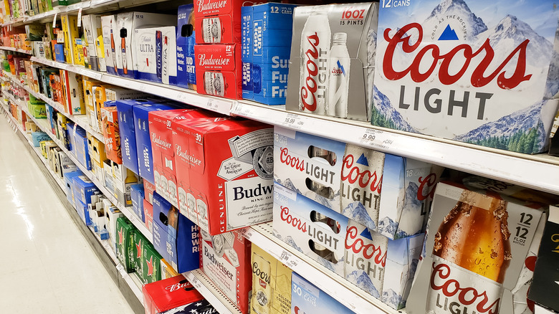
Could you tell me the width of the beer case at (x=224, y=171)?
0.3 m
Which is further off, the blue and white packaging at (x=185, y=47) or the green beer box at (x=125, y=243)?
the green beer box
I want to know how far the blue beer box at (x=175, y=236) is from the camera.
1.4 m
